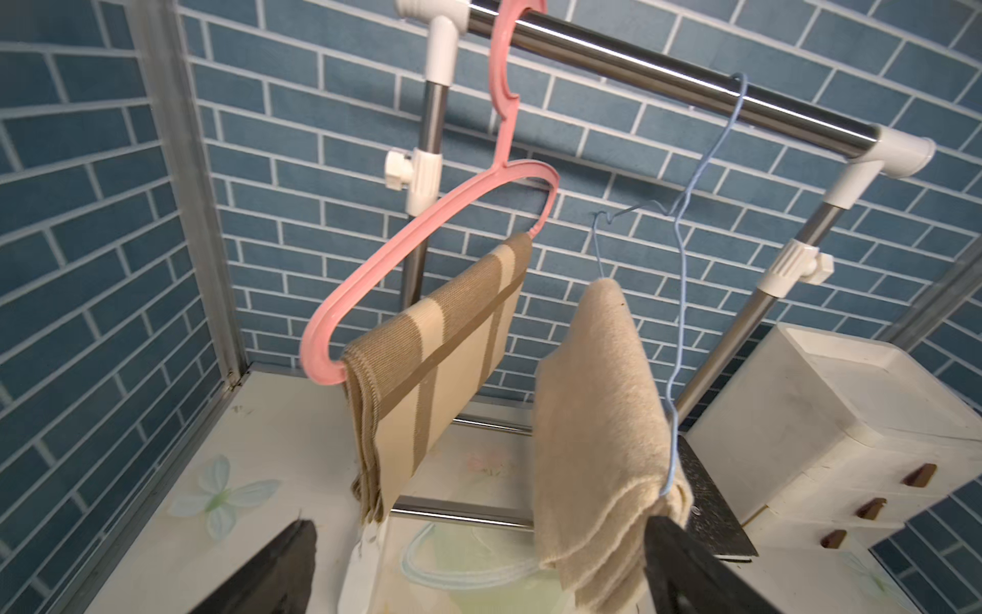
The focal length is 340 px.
the rack seen at x=665, y=80 offset above or below gripper aim (wrist camera)	Up: 12.9 cm
side shift to align with the rack seen at x=665, y=80	Right: 14.2 cm
the scarf seen at x=442, y=367 along-axis distance ahead of gripper	22.8 cm
required lateral move for the scarf seen at x=442, y=367	Left
